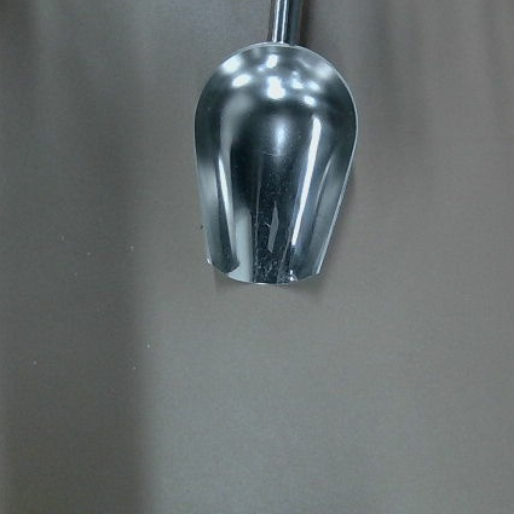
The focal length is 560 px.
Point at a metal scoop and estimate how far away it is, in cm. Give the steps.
Position in the image: (275, 114)
Edge pixels: (197, 108), (354, 108)
Size in pixels = 354 − 197 = 157 px
True size ≈ 9.2 cm
Depth = focal length × true size / size in pixels = 560 × 9.2 / 157 = 32.8 cm
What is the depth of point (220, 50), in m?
0.365
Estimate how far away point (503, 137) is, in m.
0.382
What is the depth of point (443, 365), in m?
0.375
